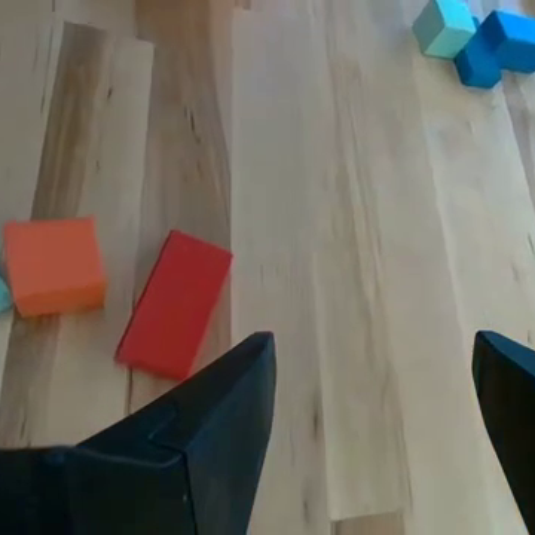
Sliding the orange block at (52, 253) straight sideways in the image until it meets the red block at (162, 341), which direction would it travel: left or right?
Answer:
right
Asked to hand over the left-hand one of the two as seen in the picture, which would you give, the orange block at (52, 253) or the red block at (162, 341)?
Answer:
the orange block
